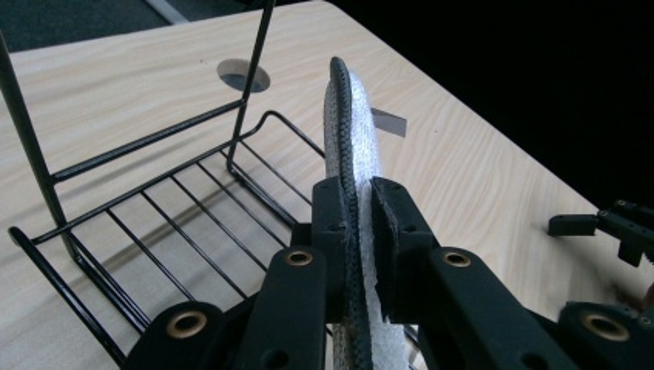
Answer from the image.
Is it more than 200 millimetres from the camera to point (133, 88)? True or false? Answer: true
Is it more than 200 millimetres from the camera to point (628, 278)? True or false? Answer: true
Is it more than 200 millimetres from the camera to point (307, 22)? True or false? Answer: true
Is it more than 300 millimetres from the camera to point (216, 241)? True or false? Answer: false
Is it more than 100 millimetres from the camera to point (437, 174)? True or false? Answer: true
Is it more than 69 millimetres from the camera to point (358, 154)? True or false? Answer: true
